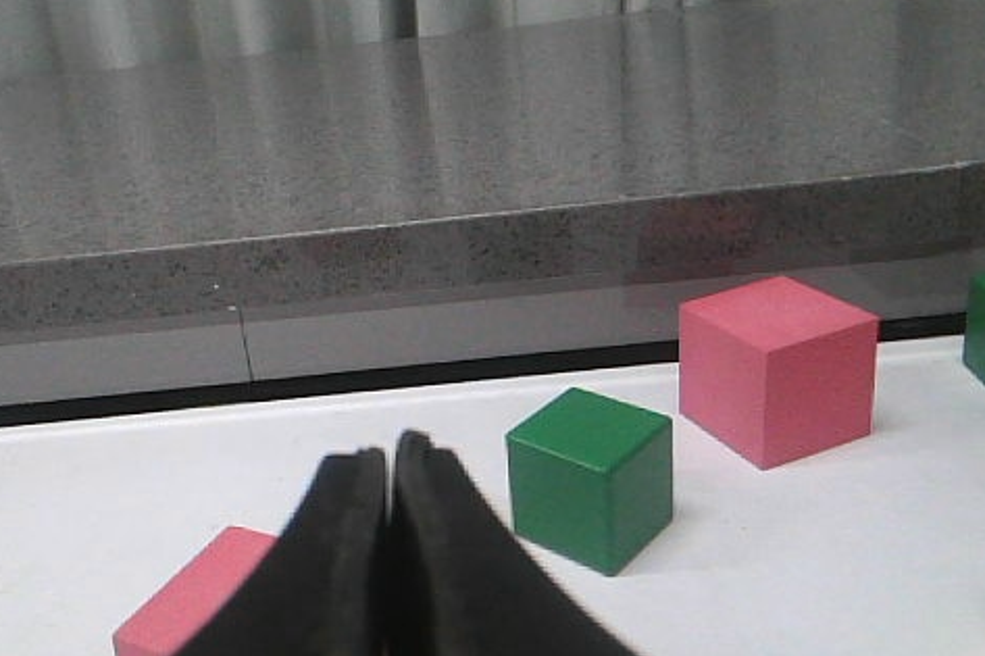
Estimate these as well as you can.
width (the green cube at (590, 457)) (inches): 2.6
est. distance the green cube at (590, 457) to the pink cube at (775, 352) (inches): 4.1
